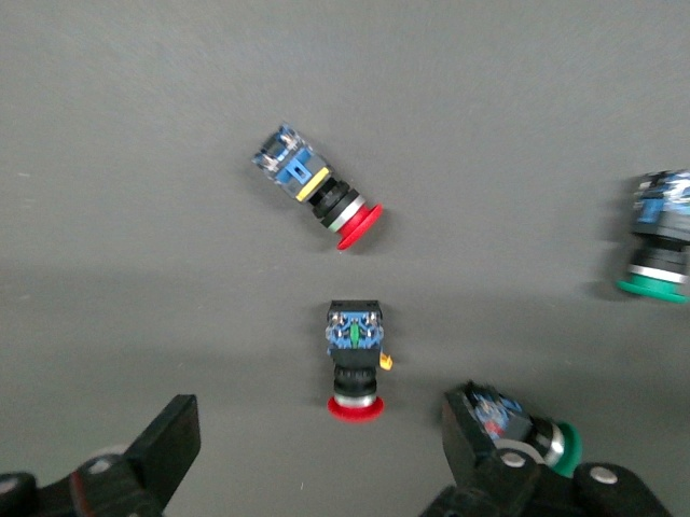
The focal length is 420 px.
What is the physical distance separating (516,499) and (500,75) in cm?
24.3

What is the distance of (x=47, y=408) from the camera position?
0.312 m

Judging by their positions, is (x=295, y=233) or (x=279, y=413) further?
(x=279, y=413)

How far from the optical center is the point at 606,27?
0.819ft

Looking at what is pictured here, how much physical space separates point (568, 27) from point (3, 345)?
0.437 metres

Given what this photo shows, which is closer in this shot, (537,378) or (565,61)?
(565,61)

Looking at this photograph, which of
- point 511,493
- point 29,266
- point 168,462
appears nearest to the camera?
point 511,493

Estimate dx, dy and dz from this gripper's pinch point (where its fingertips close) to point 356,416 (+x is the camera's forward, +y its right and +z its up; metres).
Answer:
(0.110, 0.016, -0.038)

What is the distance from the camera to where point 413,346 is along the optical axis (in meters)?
0.295

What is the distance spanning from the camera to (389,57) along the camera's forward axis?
0.256m

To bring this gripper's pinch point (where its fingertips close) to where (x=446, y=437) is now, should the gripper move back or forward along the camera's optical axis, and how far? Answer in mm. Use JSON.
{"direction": "back", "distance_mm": 18}

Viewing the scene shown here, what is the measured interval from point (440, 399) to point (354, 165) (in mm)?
177

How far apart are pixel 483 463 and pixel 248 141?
0.230 m

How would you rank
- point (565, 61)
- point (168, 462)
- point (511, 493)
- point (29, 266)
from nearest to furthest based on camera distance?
point (511, 493) < point (168, 462) < point (565, 61) < point (29, 266)

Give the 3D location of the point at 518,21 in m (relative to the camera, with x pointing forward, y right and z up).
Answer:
(0.250, 0.102, 0.146)

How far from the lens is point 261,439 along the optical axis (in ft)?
1.028

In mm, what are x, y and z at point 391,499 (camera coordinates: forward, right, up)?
(321, 34, -183)

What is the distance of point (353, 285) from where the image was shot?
0.943 ft

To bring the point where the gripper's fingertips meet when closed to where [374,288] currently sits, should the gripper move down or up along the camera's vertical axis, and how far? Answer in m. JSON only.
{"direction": "up", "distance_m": 0.045}

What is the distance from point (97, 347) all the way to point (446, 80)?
0.991 feet

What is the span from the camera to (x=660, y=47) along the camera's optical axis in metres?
0.251

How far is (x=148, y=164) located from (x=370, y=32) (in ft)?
0.539

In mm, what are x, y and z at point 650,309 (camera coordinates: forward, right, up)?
(286, 209, -32)

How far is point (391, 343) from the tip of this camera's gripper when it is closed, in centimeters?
13.7

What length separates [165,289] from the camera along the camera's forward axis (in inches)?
11.43

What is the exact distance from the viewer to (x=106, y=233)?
11.13 inches
